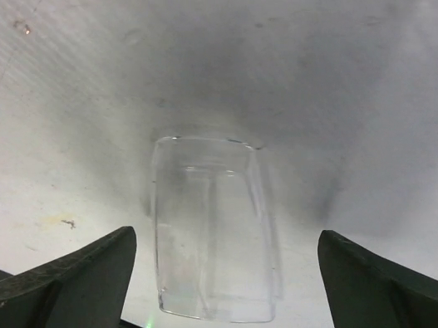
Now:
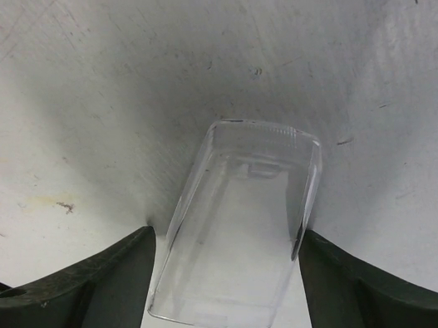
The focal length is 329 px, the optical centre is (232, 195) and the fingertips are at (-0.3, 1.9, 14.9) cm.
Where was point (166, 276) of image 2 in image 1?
[166, 274]
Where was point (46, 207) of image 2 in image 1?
[55, 224]
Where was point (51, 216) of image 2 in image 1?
[61, 231]
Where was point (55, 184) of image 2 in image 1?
[54, 206]
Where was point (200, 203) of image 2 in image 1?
[171, 209]
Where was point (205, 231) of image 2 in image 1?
[184, 233]
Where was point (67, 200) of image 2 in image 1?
[68, 218]
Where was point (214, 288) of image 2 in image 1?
[212, 284]
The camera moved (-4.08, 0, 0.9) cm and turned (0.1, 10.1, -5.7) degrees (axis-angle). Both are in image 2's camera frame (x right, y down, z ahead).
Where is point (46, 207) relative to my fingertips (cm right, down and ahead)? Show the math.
Same point in image 1: (55, 224)
Lens distortion: small
Without the rotation = (55, 224) rotated by (-0.1, -10.1, 5.7) degrees = (-31, 205)
Parallax in x = -31 - 46 = -77 px
Pixels from centre = -31 - 232 = -263 px
Depth = (focal length * move right - pixels from centre * move ahead) / parallax = (329 * (-4.08) - (-263) * 0.9) / (-77) = (-1342.32 - (-236.7)) / (-77) = -1105.62 / (-77) = 14.4 cm
Right of the camera = (x - centre x) * depth / focal length = (46 - 232) * 14.4 / 329 = -8.1 cm
Down from the camera = (y - centre y) * depth / focal length = (207 - 195) * 14.4 / 329 = 0.5 cm
From the fingertips = (right, down, depth) - fingertips = (-8.1, 0.5, 14.4) - (-0.3, 1.9, 14.9) = (-7.8, -1.4, -0.5) cm
Would closing now pinch that exact spot? no
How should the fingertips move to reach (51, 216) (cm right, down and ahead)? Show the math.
Same point in image 1: (61, 231)
Lens distortion: small
Without the rotation = (61, 231) rotated by (-0.1, -10.1, 5.7) degrees = (-24, 214)
Parallax in x = -24 - 51 = -75 px
Pixels from centre = -24 - 232 = -256 px
Depth = (focal length * move right - pixels from centre * move ahead) / parallax = (329 * (-4.08) - (-256) * 0.9) / (-75) = (-1342.32 - (-230.4)) / (-75) = -1111.92 / (-75) = 14.8 cm
Right of the camera ≈ -8.3 cm
Down from the camera ≈ 0.9 cm
From the fingertips = (right, down, depth) - fingertips = (-8.3, 0.9, 14.8) - (-0.3, 1.9, 14.9) = (-8.0, -1.0, -0.1) cm
Would closing now pinch that exact spot? no
